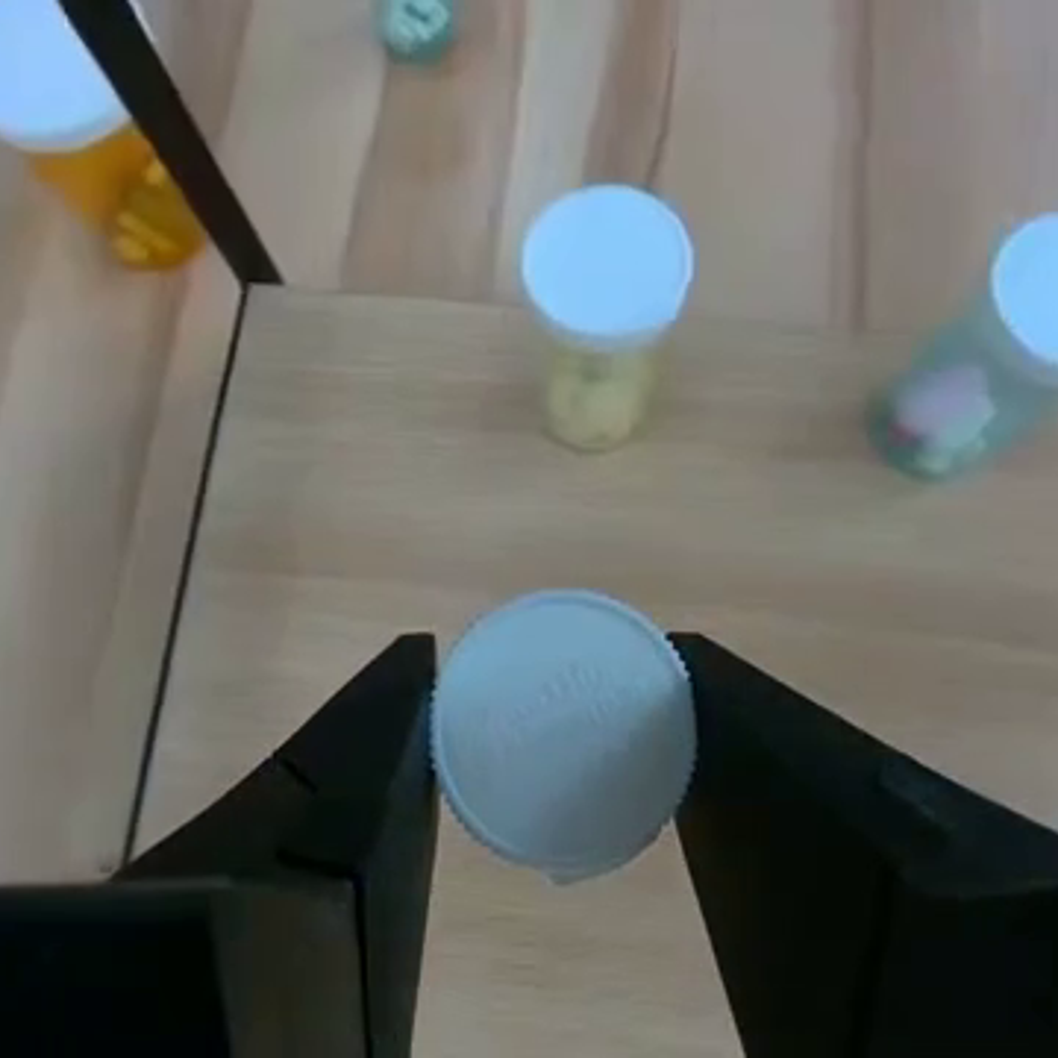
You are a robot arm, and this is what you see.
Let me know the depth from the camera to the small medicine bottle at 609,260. Roughly 14.6 centimeters.
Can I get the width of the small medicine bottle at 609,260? Roughly 2.1 centimeters.
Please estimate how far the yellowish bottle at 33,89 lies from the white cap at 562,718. Roughly 20.0 centimeters.
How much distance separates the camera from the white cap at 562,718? Roughly 9.1 centimeters.
